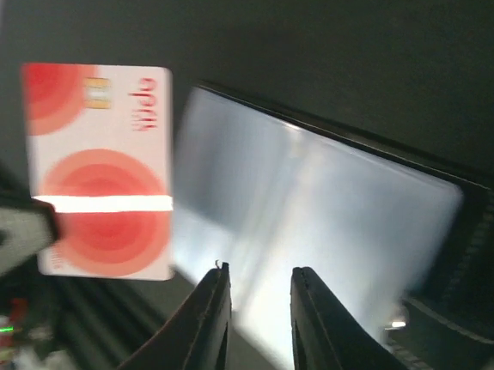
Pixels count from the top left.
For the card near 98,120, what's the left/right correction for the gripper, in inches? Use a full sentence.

Laterally, the card near 98,120 lies away from the gripper tips by 2.4 in left.

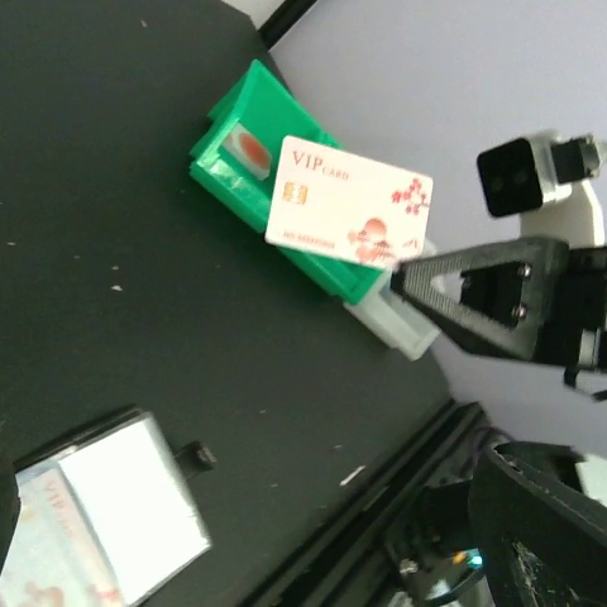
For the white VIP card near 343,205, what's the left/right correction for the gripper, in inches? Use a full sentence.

Laterally, the white VIP card near 343,205 lies away from the gripper tips by 1.9 in right.

